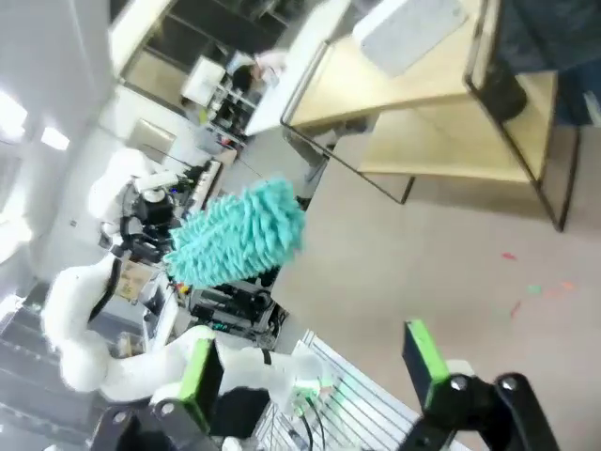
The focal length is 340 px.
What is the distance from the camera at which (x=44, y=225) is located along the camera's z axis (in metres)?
4.34

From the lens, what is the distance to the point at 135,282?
282.6 centimetres

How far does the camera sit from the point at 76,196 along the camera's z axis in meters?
4.91

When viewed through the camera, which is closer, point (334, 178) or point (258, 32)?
point (334, 178)

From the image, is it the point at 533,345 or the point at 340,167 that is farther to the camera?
the point at 340,167

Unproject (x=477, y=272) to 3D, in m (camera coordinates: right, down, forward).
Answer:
(0.318, 0.074, 0.551)

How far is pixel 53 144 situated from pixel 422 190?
4.46 m

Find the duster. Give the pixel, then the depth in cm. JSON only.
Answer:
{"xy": [239, 235], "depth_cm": 36.4}

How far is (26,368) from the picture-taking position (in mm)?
3010

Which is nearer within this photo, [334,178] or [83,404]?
[334,178]

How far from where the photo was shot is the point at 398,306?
26.43 inches

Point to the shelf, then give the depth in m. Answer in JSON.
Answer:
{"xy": [423, 94], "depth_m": 0.328}

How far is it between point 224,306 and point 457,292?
206.6 cm

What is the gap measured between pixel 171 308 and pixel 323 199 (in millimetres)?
1676

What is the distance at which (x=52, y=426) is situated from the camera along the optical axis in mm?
2577

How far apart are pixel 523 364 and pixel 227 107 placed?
4.79 m

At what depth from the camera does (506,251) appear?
1.693 ft

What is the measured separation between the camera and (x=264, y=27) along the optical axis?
202.14 inches

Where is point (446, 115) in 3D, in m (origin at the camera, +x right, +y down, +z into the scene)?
(0.255, -0.205, 0.533)
